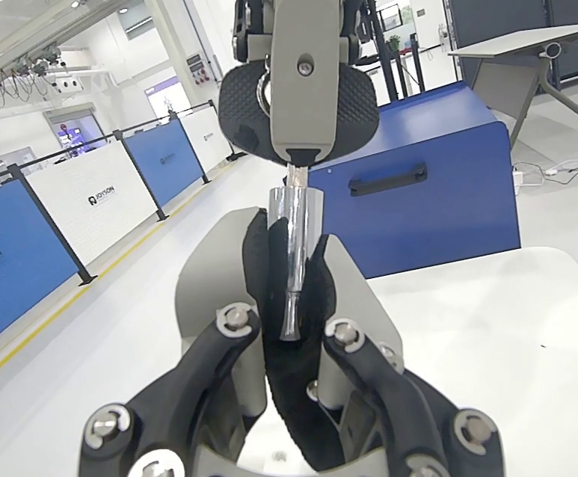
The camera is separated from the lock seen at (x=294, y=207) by 0.12 m.
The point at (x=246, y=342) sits 0.08 m from the camera.
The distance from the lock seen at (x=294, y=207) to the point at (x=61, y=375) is 2.35 m.
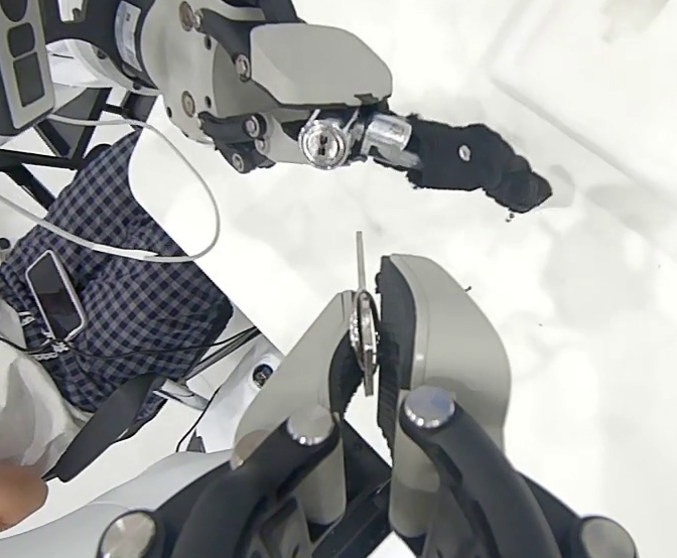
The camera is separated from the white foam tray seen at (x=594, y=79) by 0.38 m.
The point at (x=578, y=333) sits 0.43 m from the camera.
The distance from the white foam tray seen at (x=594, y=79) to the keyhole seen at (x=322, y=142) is 0.30 m.
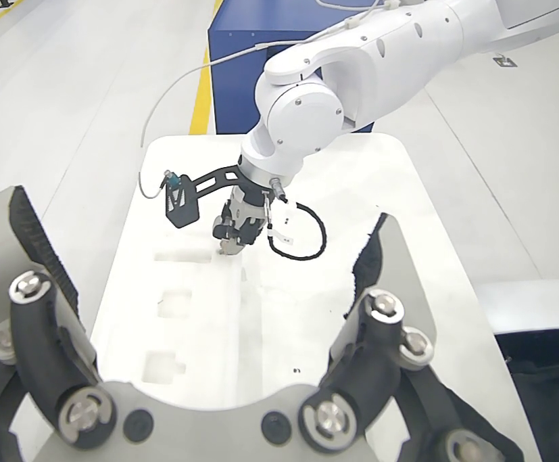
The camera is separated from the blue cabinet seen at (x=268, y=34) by 0.66 m.
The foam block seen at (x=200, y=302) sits 0.48 m from the camera.
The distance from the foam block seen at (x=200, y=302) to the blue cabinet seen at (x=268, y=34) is 0.57 m.
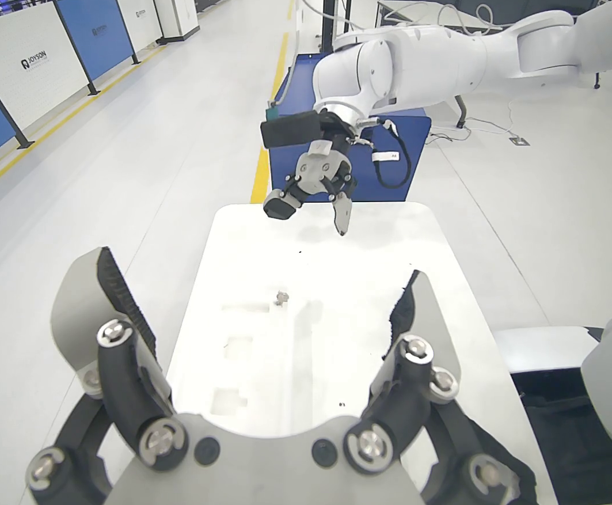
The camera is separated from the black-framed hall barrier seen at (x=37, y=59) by 2.27 m.
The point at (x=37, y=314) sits 1.14 m from the camera.
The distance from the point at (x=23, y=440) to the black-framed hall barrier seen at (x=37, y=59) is 3.46 m.
